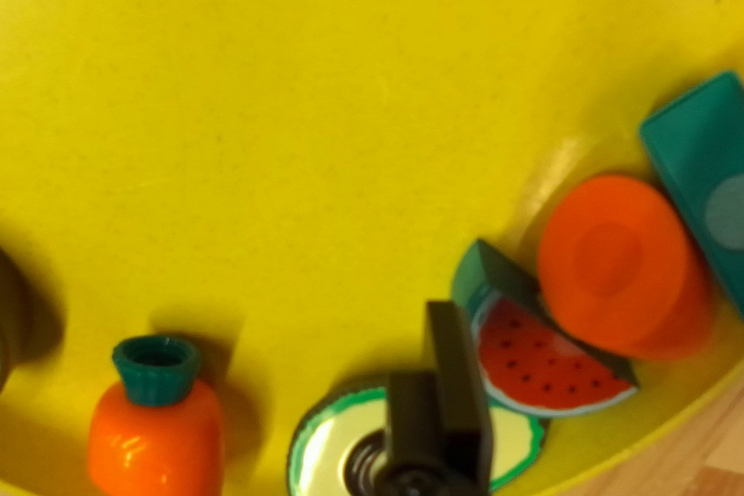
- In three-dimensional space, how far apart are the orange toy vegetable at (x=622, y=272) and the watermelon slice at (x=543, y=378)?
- 33 millimeters.
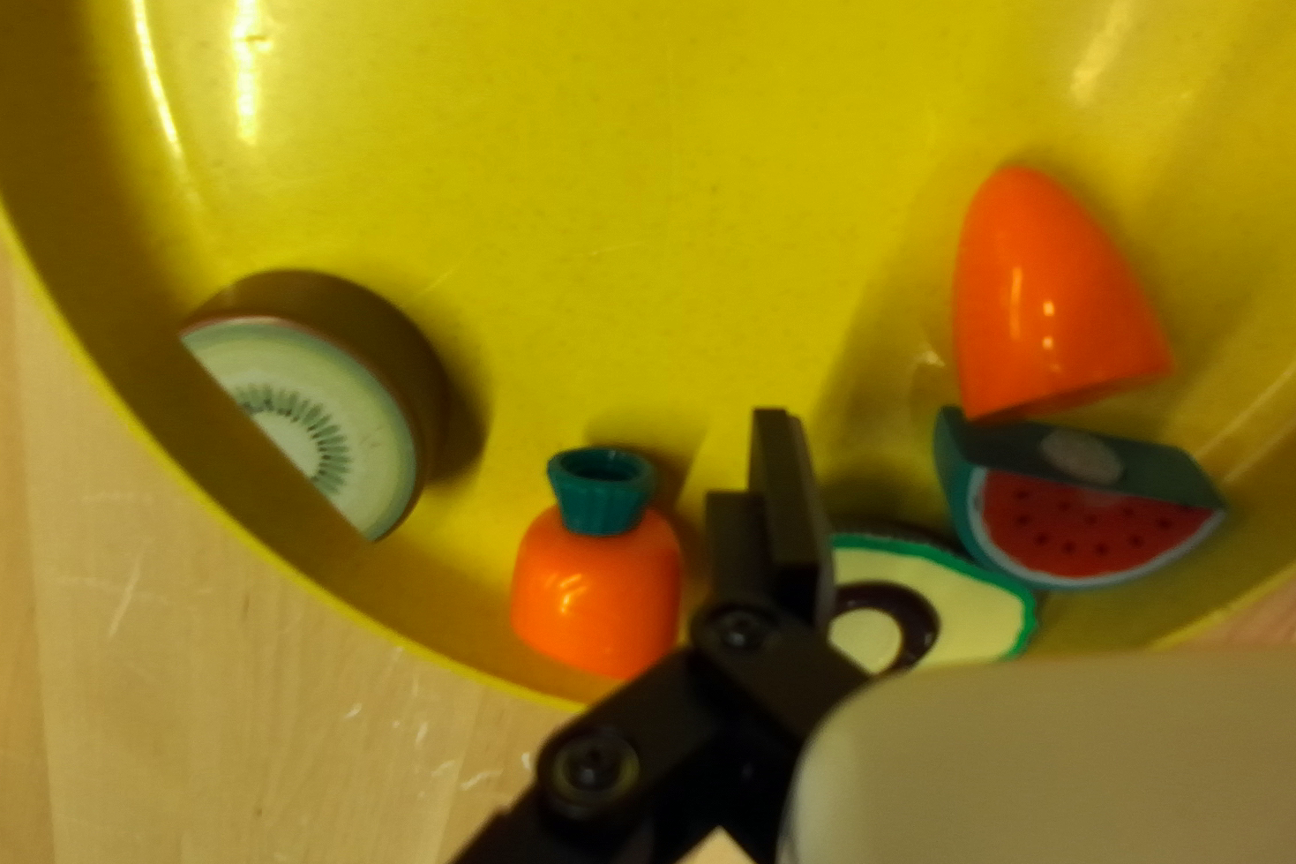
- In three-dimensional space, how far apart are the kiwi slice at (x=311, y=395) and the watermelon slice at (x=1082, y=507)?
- 139 millimeters.
